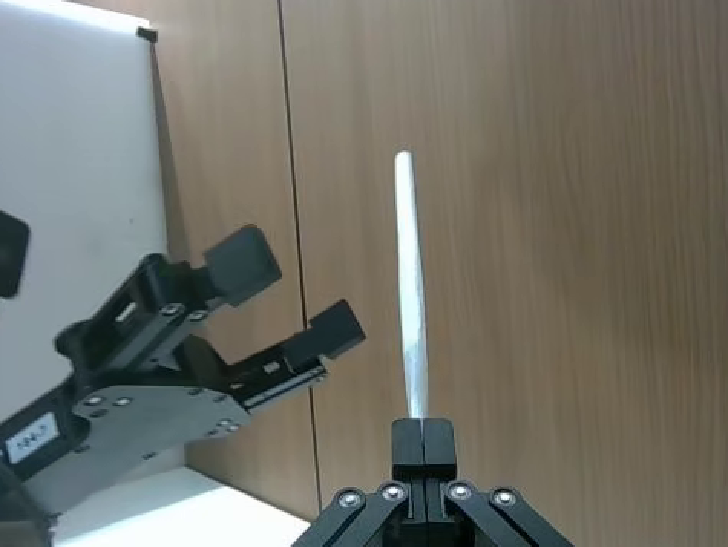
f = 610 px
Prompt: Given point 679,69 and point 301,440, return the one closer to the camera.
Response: point 679,69

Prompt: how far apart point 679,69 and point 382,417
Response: ~13.9 in

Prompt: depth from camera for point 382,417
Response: ~21.0 in

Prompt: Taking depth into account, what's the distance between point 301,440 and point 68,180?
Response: ~17.1 in

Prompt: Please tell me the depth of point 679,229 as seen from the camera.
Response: ~12.7 in

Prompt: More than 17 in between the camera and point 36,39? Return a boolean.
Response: true

